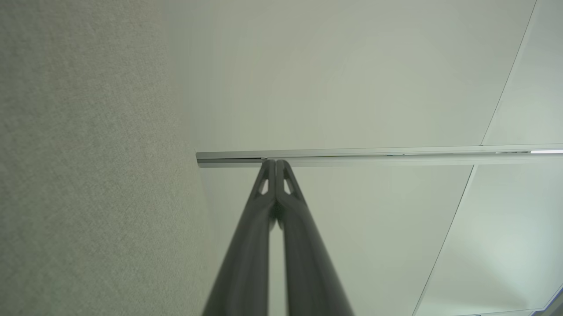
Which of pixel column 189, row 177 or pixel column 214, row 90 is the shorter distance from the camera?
pixel column 189, row 177
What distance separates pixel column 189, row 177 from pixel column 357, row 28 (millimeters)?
569
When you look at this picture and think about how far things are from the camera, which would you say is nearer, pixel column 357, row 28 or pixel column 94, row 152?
pixel column 94, row 152
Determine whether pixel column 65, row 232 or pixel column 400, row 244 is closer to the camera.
pixel column 65, row 232
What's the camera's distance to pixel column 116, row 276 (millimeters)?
195
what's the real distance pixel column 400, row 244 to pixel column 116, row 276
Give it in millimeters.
962
